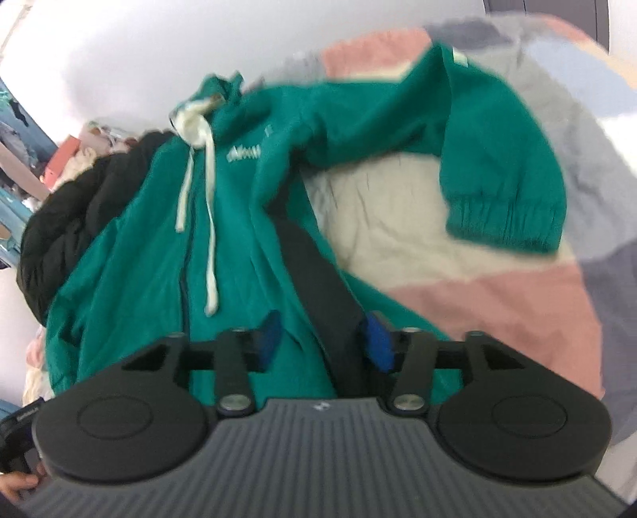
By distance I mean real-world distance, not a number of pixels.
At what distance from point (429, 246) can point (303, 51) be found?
5.273 ft

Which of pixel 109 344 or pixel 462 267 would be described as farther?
pixel 109 344

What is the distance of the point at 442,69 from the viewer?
10.42 inches

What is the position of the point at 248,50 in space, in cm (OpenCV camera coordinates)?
(-40.4, -111.6, 135.3)

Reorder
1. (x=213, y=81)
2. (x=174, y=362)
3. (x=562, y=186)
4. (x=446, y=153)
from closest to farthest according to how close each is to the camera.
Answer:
(x=174, y=362) < (x=562, y=186) < (x=446, y=153) < (x=213, y=81)

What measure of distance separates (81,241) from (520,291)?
0.816 metres

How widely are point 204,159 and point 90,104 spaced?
1.755 meters

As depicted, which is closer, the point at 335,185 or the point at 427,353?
the point at 427,353

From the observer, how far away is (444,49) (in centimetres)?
24.9

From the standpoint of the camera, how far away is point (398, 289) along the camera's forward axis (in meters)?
0.245

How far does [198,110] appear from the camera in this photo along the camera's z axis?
533 mm

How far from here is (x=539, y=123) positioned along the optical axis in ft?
0.925

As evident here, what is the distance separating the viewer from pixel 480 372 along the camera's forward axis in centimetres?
6.5

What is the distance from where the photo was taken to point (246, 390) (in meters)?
0.062

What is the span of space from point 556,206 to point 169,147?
63.8cm

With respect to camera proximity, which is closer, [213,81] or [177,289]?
[177,289]

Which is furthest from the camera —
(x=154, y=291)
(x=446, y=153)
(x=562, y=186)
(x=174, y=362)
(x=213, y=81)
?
(x=213, y=81)

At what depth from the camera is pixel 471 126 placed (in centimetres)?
24.1

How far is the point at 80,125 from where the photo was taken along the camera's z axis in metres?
1.425

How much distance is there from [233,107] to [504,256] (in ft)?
1.699

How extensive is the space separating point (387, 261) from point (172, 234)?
1.131ft

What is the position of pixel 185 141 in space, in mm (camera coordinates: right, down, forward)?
(-275, -219, 531)

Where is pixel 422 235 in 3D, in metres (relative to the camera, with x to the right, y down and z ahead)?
(0.095, -0.012, 0.263)
